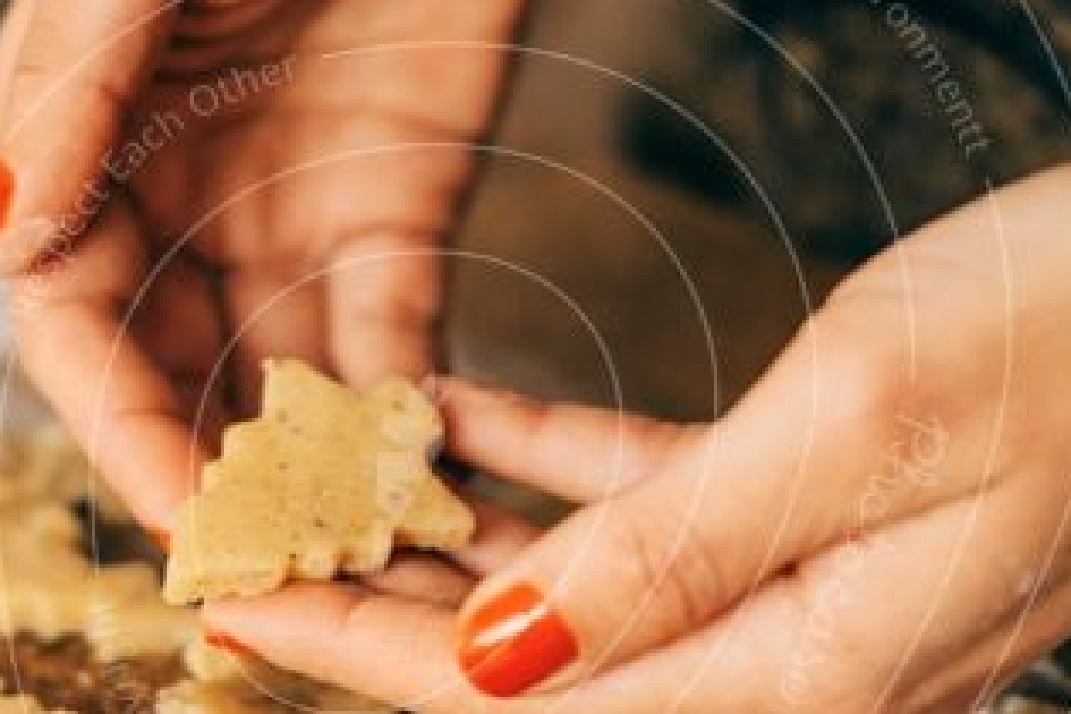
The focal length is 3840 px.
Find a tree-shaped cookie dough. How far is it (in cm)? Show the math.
Pixel: (314, 487)
Edge pixels: (171, 555), (440, 430)
Span in pixels = sqrt((440 - 171)**2 + (555 - 430)**2) = 297 px
Actual span ~ 4.3 cm
Distance from the camera = focal length * actual span / span in pixels = 3840 * 4.3 / 297 = 55.6 cm
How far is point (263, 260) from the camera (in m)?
0.624
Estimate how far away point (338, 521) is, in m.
0.555
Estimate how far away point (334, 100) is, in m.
0.637
